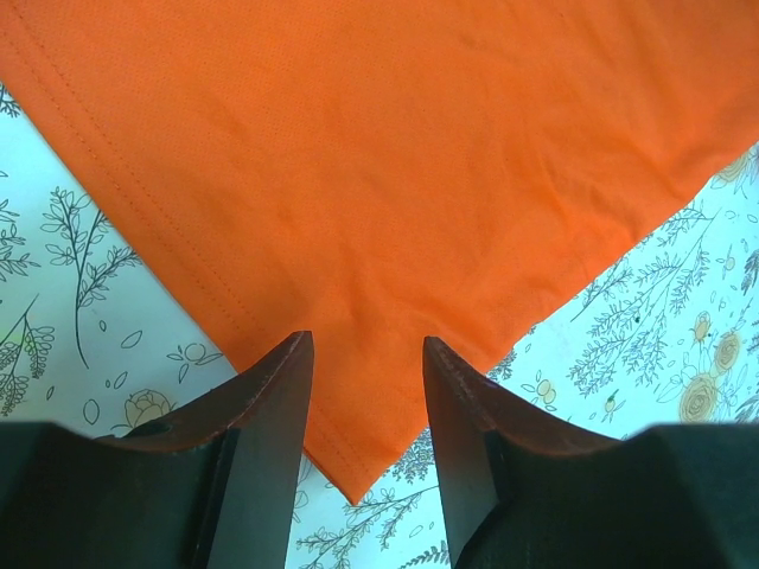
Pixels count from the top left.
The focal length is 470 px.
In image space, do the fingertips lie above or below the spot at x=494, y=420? Above.
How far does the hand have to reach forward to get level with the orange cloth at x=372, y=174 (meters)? 0.084 m.
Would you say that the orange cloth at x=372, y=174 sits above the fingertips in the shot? Yes.
